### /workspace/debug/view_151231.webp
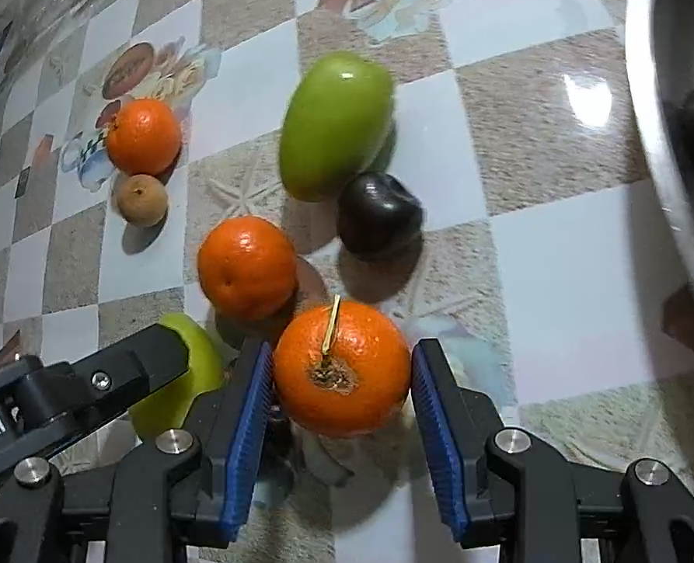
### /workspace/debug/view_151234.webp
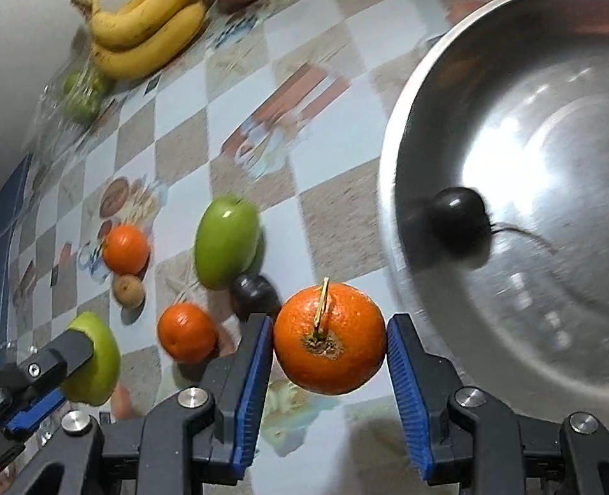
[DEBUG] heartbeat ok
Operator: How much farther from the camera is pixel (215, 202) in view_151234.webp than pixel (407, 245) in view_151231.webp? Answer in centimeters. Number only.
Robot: 5.8
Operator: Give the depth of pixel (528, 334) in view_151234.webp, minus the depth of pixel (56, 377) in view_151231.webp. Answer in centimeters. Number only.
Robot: 4.5
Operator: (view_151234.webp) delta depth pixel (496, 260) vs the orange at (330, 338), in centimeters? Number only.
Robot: 5.2
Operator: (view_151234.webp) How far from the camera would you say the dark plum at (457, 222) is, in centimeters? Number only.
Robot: 16.1
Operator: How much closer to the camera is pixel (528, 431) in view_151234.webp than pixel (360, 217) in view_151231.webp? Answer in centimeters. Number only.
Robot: 8.2
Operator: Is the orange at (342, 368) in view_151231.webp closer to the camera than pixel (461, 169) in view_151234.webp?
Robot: Yes
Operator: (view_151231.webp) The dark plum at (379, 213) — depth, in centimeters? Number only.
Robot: 14.6
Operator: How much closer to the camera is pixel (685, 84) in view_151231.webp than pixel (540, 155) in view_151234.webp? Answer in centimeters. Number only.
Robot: 4.8
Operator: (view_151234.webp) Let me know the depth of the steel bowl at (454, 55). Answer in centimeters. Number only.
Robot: 17.0
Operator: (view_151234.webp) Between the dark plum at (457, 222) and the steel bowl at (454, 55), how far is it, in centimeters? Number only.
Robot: 8.7
